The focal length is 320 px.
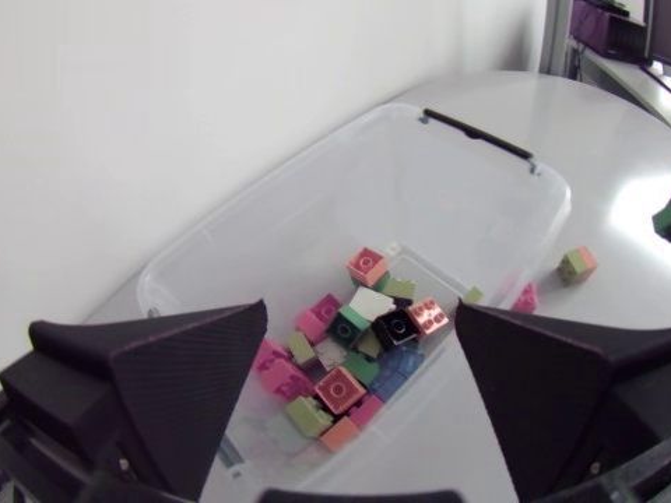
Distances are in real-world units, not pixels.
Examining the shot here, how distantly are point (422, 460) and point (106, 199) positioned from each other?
50.3 centimetres

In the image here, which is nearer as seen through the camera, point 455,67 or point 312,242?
point 312,242

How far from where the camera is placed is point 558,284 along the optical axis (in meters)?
0.313

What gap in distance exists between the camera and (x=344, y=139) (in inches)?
10.29

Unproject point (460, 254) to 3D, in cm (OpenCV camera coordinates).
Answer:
(13.4, 0.5, 32.2)

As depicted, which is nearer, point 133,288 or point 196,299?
point 196,299

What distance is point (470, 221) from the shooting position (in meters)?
0.282

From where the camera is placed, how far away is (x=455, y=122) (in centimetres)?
23.4

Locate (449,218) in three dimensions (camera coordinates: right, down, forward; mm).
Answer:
(114, -32, 301)

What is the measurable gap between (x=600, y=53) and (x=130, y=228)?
1541 mm

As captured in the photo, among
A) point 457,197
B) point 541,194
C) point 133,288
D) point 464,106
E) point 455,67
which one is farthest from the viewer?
point 455,67

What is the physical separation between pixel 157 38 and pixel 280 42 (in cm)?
19.6

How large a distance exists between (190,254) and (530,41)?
151.6 centimetres

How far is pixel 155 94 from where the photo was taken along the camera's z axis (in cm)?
33.8

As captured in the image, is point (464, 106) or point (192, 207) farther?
point (464, 106)

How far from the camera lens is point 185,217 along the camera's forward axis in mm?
480

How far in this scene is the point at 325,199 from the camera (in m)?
0.280

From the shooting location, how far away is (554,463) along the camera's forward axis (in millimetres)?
45

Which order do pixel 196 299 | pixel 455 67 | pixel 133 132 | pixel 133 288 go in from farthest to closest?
pixel 455 67, pixel 133 288, pixel 133 132, pixel 196 299

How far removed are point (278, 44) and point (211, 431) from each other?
50.3cm

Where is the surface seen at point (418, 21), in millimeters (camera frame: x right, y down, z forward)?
(177, -510, 552)

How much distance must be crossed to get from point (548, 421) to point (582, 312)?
33.8 centimetres

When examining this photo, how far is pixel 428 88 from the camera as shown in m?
0.635
